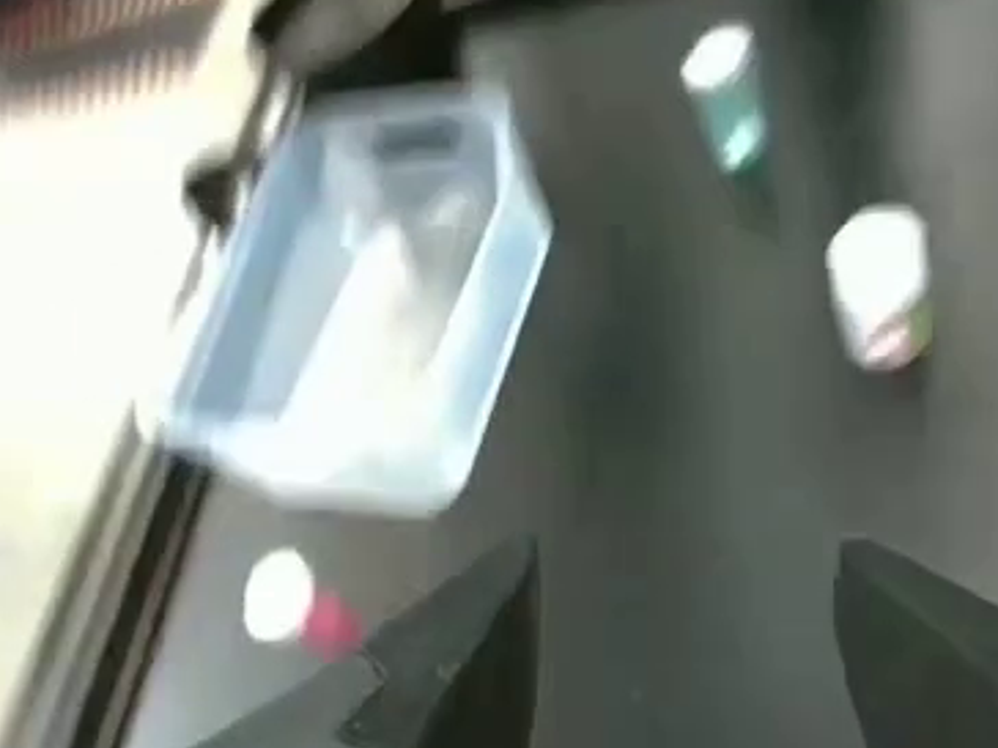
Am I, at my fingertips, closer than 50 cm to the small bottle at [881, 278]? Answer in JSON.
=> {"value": true}
